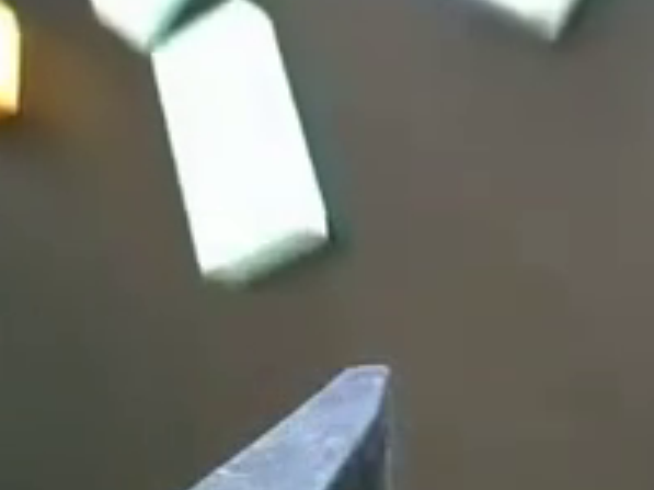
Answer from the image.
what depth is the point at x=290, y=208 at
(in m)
Roughly 0.259 m.
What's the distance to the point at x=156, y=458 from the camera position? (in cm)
28.4 cm, roughly.
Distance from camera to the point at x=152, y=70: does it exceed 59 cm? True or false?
false
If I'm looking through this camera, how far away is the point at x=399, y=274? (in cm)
Around 25.6 cm.
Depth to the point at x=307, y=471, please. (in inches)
It's about 3.2 in away.
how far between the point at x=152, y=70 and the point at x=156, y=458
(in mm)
About 109 mm.
